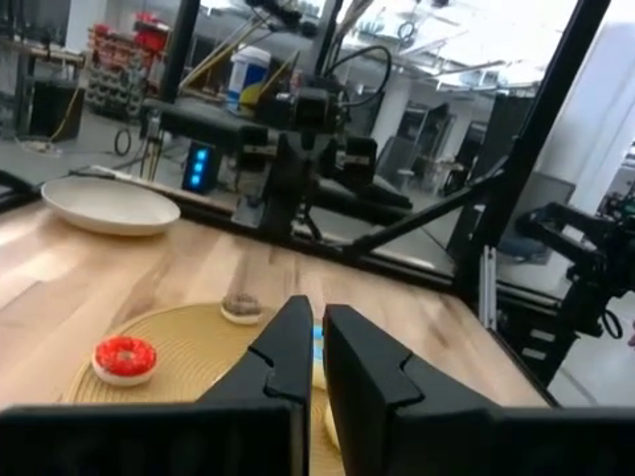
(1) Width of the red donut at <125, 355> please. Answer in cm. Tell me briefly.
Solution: Just about 4.6cm.
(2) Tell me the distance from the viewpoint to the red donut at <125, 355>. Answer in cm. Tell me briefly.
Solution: Close to 33.6cm.
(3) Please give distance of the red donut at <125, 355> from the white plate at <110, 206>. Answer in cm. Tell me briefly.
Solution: Close to 37.5cm.
